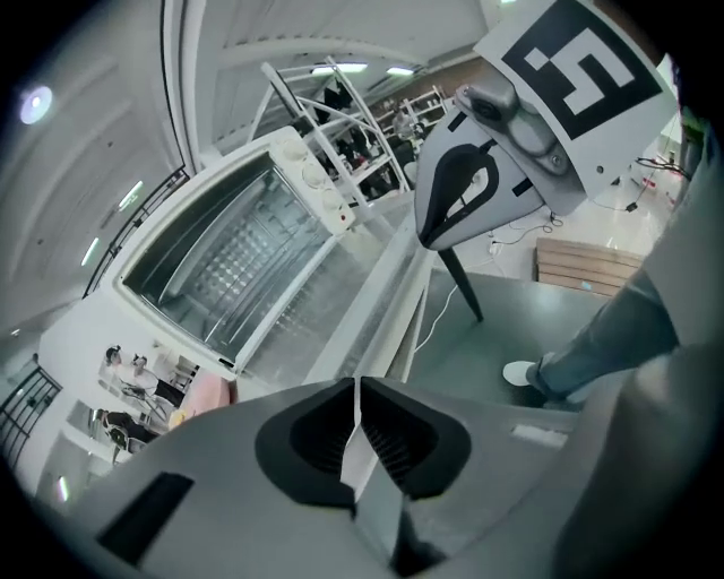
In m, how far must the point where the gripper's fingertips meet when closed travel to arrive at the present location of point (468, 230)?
0.123

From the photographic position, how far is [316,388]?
8.7 cm

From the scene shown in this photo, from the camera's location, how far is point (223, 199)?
0.707 feet

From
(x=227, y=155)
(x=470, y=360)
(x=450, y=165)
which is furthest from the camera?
(x=470, y=360)

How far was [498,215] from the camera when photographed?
9.4 cm

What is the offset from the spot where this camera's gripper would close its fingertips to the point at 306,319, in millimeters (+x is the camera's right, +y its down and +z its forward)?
(-94, -9, 147)

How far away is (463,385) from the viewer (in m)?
0.678

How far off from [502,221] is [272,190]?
0.407m

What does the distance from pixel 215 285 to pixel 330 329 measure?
390 millimetres

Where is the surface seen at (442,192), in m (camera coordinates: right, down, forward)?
(0.067, -0.081, 0.122)

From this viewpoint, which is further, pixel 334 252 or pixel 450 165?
pixel 334 252

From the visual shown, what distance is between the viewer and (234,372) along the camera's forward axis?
22.3 cm

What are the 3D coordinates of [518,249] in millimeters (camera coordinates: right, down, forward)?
(1435, -379, 1218)

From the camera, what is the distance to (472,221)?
108mm

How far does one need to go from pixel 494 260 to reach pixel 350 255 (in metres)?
1.552

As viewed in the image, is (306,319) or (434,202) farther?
(306,319)

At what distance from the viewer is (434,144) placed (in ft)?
0.320

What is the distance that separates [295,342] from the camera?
0.236 meters

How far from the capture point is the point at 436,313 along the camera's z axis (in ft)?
3.184

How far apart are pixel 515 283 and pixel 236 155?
1.315m

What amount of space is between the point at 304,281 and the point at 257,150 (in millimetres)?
253

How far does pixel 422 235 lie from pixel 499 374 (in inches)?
34.62

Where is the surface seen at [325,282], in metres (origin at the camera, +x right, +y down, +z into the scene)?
(-0.064, -0.015, 0.297)

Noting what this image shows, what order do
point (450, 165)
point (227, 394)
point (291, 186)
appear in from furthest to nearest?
point (291, 186), point (227, 394), point (450, 165)

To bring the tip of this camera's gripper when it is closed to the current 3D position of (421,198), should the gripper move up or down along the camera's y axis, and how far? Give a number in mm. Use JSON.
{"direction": "up", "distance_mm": 131}

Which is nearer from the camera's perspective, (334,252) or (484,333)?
(334,252)

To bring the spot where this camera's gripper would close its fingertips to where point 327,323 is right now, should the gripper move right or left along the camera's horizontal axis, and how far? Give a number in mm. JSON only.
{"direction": "left", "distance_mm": 55}
